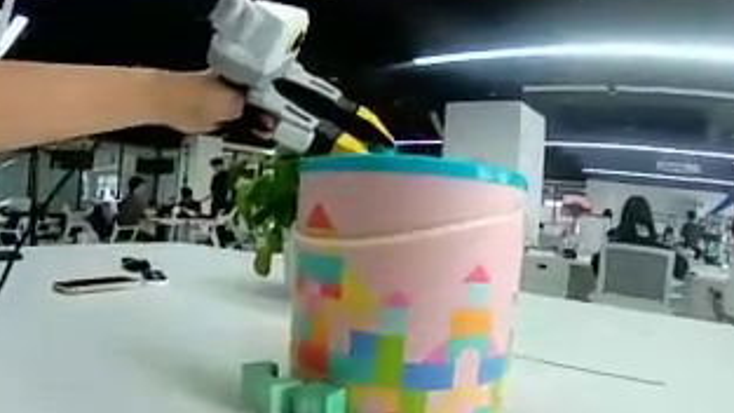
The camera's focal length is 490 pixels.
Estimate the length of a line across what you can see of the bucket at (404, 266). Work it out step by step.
Physical size ≈ 17.6 cm
Opposite edges: (294, 282), (514, 302)
Apparent size = sqrt((514 - 294)^2 + (302 - 282)^2) = 221 px
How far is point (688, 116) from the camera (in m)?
4.586
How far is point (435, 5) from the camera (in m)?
3.397
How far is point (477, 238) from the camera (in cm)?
34.7
